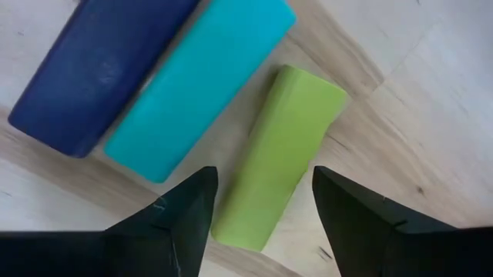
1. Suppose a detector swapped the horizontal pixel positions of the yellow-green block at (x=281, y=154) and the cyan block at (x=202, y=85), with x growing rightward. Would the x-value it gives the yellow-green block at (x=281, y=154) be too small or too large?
too small
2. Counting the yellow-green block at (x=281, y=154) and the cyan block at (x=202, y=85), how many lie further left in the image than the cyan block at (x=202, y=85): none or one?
none
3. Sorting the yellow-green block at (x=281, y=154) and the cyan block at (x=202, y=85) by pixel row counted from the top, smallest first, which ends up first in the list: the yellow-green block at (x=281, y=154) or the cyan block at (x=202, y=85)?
the cyan block
